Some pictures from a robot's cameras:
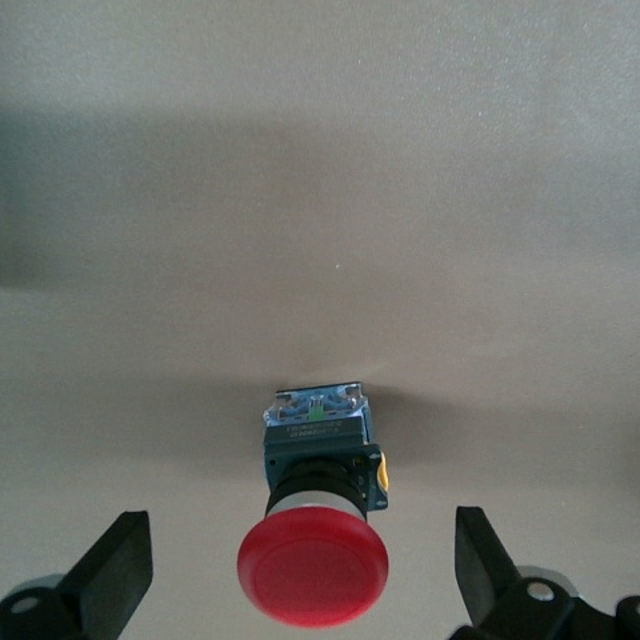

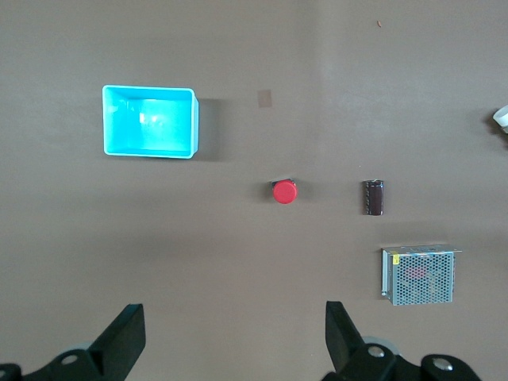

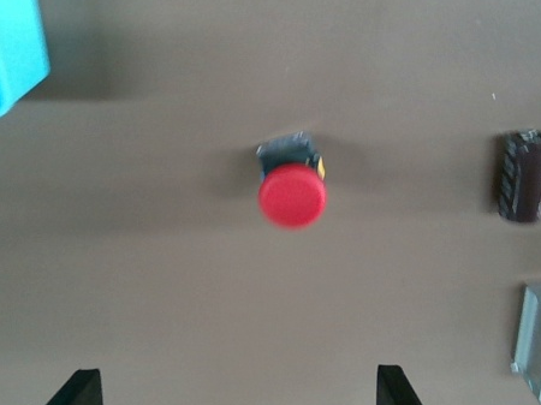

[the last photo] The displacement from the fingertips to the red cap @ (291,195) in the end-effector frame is 2 centimeters to the right, 6 centimeters up and 10 centimeters forward.
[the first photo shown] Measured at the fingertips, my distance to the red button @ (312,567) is 4 centimeters.
